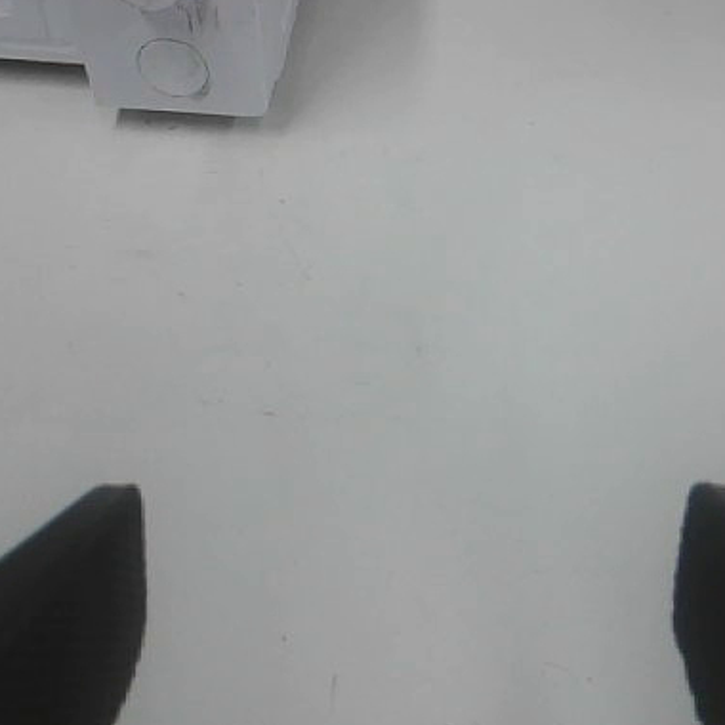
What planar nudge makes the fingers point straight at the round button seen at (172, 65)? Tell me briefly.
Move 11.7 cm left and 1.1 cm up.
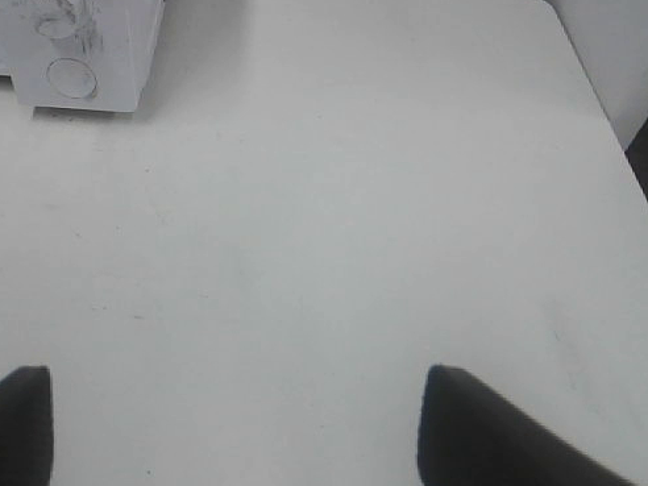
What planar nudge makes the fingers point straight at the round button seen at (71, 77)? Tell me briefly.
Move 11.7 cm left and 1.1 cm up.
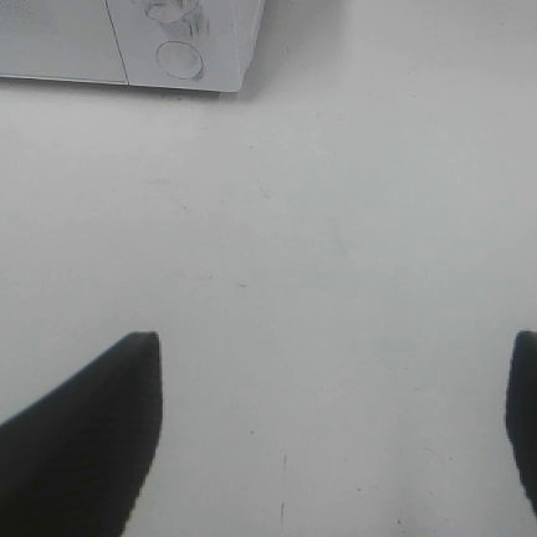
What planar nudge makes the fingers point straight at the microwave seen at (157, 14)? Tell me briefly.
Move 12.1 cm left and 4.7 cm up.
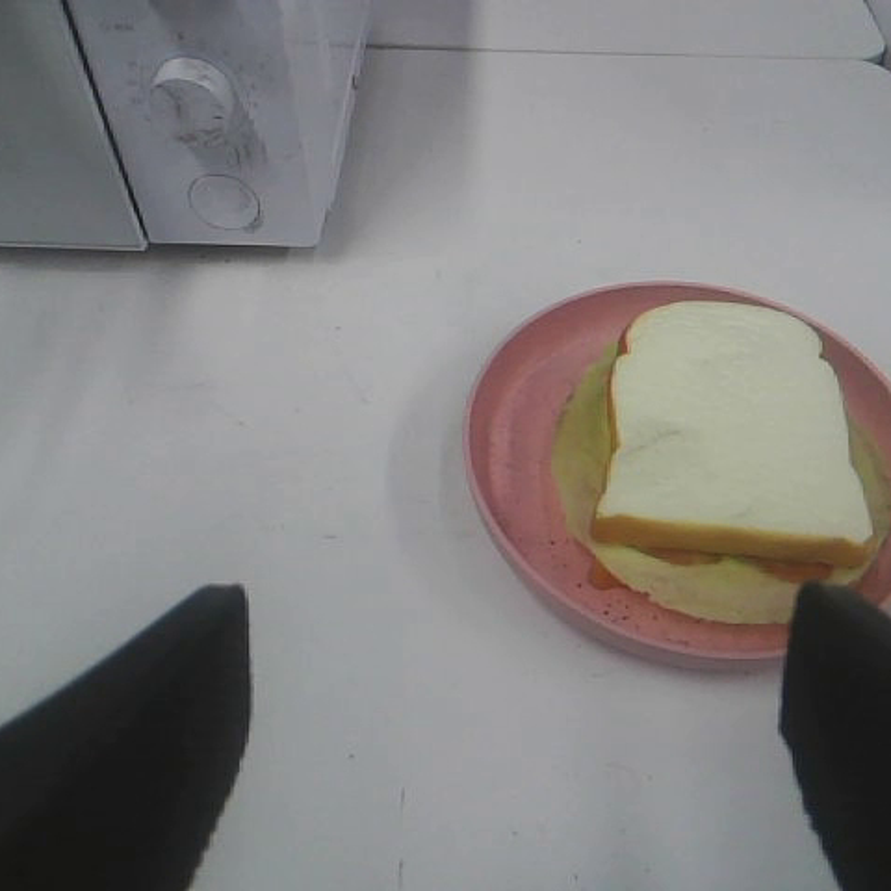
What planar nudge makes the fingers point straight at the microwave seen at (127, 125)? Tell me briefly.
Move 18.4 cm left and 3.9 cm up.
